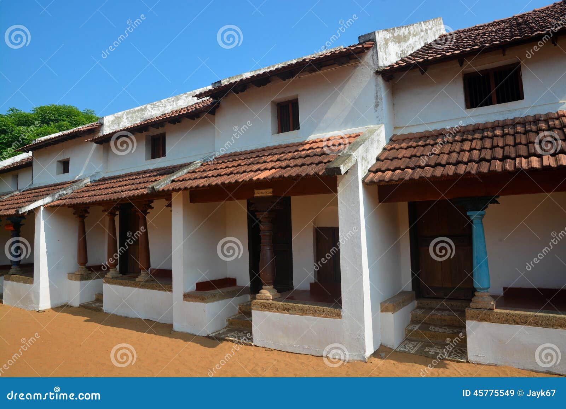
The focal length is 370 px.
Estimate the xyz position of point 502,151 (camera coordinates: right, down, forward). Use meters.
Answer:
(3.19, -0.77, 5.39)

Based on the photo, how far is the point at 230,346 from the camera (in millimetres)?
7234

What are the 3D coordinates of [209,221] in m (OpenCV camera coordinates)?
(-1.79, 0.42, 8.99)

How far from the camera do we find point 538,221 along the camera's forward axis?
6.61m

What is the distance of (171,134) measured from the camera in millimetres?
10875

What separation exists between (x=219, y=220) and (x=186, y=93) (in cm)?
577

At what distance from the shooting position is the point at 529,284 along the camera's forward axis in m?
6.63

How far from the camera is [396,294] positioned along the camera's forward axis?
7.23 meters

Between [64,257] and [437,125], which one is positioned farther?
[64,257]

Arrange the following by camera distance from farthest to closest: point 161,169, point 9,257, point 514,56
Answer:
point 9,257
point 161,169
point 514,56

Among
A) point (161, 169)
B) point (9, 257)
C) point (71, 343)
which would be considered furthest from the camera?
point (9, 257)

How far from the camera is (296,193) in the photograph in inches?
268

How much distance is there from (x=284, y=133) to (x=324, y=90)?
1267 millimetres

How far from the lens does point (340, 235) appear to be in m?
6.22

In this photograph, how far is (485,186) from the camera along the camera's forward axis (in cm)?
558

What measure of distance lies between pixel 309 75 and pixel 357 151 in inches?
113

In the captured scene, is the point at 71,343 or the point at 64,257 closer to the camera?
the point at 71,343

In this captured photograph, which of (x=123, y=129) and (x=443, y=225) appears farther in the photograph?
(x=123, y=129)

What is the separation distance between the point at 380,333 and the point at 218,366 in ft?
9.41

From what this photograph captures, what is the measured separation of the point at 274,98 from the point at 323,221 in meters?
3.07

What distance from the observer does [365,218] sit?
6.13 meters

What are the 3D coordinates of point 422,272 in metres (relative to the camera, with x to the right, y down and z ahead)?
(2.90, 1.41, 7.69)

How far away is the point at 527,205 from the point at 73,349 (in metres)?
9.31
